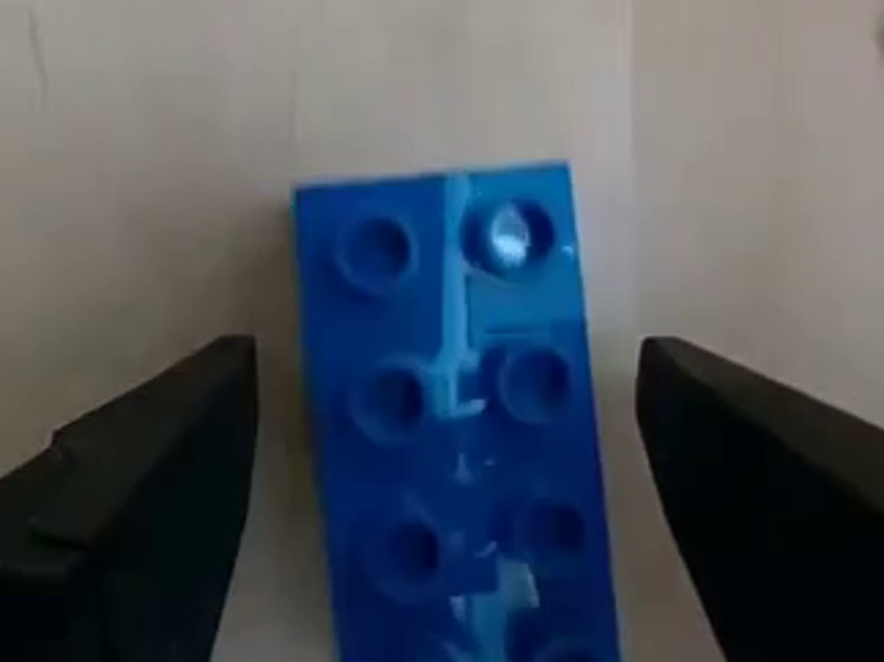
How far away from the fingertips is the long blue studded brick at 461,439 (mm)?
I'd put it at 19 mm.
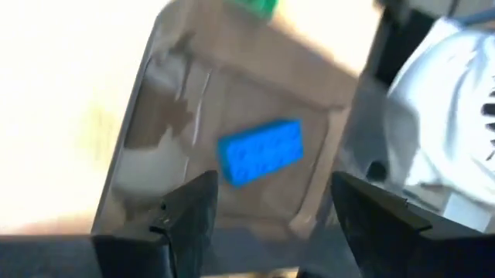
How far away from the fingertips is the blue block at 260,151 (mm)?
I'd put it at 91 mm.
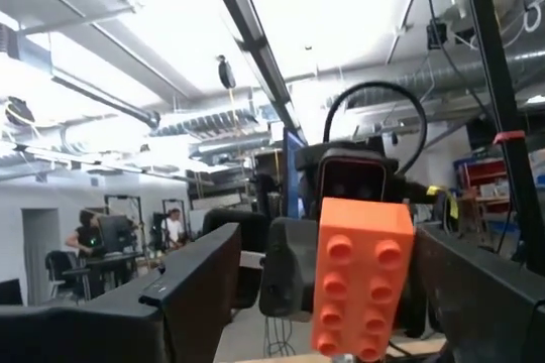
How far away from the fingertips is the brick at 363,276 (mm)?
I'd put it at 19 mm.
